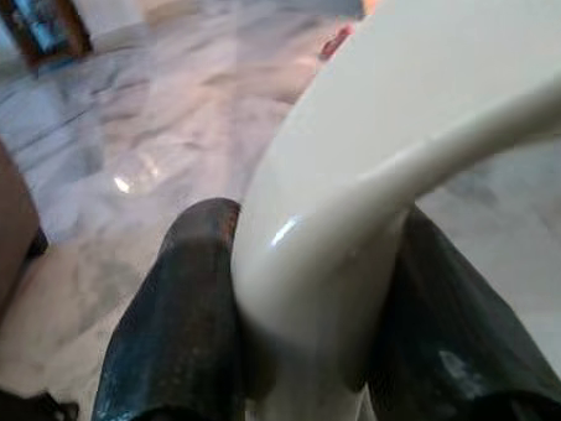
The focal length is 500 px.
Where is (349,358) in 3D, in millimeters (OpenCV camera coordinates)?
(9, 20, 70)

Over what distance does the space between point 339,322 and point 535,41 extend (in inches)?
1.87

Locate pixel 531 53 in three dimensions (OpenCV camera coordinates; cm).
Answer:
(3.4, -2.1, 7.3)

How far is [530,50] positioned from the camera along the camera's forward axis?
0.240ft

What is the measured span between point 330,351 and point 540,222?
1.120 metres

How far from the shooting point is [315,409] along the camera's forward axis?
0.245 ft

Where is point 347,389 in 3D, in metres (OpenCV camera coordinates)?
(0.010, 0.027, 0.076)

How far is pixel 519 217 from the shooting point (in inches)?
42.62

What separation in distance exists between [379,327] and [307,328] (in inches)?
0.41

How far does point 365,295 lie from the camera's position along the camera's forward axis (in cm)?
6.2

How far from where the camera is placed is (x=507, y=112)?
0.076 meters

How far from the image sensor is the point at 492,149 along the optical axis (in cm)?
8.4

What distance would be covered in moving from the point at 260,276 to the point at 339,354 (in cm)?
1.7

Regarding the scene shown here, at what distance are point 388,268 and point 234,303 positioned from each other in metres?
0.021

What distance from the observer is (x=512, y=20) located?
7.7 cm

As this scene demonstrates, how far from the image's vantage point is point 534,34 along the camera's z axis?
0.242 ft

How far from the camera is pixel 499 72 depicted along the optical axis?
7.6 cm

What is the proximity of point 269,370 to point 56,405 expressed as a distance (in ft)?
3.494
